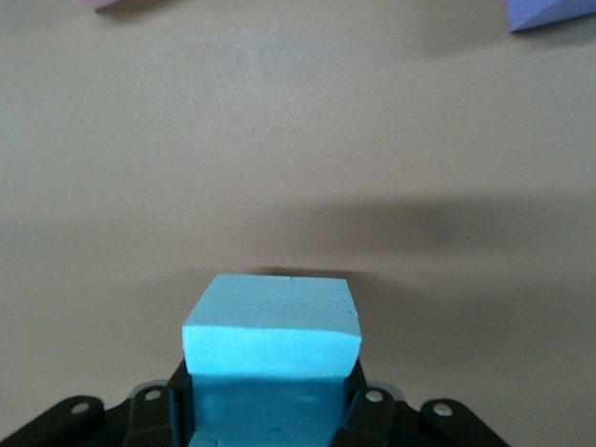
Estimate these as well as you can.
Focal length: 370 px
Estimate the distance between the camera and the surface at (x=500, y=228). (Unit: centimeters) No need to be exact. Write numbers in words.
twenty centimetres
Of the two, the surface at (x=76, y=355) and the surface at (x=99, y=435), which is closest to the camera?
the surface at (x=99, y=435)
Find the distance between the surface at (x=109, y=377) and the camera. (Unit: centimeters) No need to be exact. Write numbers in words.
twenty-five centimetres
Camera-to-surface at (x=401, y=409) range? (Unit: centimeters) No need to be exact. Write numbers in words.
eleven centimetres
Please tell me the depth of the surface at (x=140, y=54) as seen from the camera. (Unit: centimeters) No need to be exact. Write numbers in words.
twenty-one centimetres
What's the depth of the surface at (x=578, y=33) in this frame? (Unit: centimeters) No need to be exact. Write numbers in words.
eighteen centimetres
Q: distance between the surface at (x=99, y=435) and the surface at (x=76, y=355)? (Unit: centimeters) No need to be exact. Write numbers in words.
eighteen centimetres
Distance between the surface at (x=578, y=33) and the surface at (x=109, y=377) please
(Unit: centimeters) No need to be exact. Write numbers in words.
thirty-four centimetres
